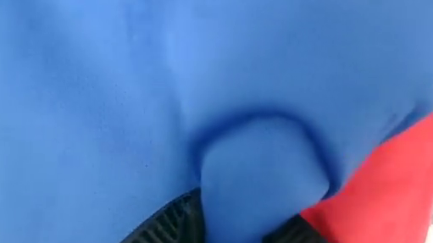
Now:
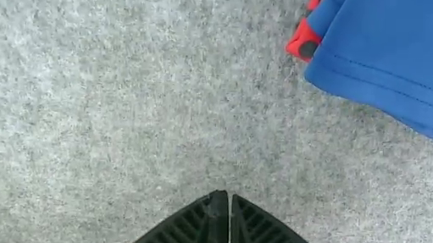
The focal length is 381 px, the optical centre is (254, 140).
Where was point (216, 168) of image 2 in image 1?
out of view
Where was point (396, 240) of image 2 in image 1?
out of view
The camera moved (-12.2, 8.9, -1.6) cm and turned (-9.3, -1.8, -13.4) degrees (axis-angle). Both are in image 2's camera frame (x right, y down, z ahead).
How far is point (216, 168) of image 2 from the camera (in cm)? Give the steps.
In image 1: out of view, so can't triangulate
Depth ≈ 23.0 cm
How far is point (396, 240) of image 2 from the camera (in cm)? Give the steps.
In image 1: out of view, so can't triangulate
Depth ≈ 24.9 cm
